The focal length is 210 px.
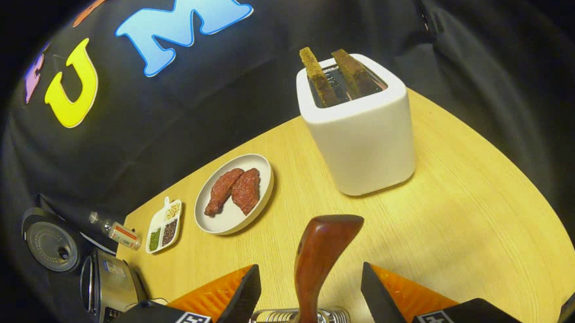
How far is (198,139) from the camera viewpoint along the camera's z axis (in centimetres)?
60.0

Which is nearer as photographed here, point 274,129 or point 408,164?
point 408,164

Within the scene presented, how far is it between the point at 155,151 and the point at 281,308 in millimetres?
623

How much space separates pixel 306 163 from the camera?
387 millimetres

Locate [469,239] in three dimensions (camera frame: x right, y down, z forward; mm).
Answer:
(207, 96, 154)

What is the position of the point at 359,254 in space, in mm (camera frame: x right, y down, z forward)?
(85, 126, 216)

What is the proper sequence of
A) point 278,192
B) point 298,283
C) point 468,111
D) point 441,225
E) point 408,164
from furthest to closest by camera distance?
point 468,111 → point 278,192 → point 408,164 → point 441,225 → point 298,283

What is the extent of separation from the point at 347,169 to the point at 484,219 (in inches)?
7.68

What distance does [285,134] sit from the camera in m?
0.50

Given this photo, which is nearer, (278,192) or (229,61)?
(278,192)

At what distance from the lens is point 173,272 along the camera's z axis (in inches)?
13.44

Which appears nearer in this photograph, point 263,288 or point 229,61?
point 263,288

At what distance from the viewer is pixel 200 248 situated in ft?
1.17

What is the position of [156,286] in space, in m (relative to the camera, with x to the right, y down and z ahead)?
(-0.328, 0.318, 0.333)

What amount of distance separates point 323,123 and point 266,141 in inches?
13.32

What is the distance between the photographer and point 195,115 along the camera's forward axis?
0.55m

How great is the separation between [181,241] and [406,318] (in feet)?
1.55

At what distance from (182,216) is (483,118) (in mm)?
944

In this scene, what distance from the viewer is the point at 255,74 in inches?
20.64

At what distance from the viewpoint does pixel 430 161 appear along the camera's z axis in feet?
0.84

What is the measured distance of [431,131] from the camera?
29.5cm

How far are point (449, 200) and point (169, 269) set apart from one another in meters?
0.55

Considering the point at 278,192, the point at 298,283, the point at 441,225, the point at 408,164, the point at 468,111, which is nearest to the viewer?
the point at 298,283
